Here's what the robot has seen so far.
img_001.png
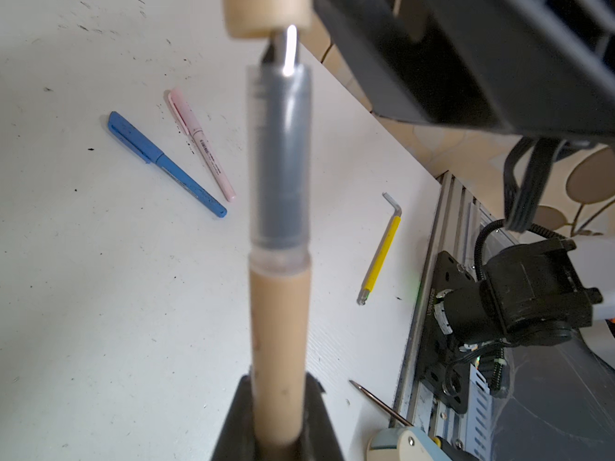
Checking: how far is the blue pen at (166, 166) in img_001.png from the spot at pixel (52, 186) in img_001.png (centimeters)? approx. 9.2 cm
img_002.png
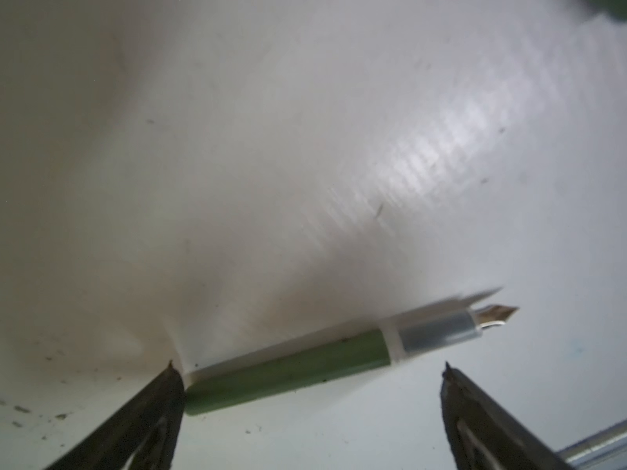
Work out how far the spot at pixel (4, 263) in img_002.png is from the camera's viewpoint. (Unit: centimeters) approx. 7.7 cm
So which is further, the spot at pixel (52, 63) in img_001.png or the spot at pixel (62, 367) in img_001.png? the spot at pixel (52, 63) in img_001.png
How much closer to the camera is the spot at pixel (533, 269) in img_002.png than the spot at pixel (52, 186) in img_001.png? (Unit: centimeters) 13.5 cm
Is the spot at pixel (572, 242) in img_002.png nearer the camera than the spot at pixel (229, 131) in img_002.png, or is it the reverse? the spot at pixel (229, 131) in img_002.png
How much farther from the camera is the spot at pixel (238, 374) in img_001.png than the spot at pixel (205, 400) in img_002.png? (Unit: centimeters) 15.1 cm
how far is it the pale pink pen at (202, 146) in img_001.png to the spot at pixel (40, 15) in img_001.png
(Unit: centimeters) approx. 20.1 cm
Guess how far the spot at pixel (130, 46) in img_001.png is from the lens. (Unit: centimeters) approx. 32.5 cm
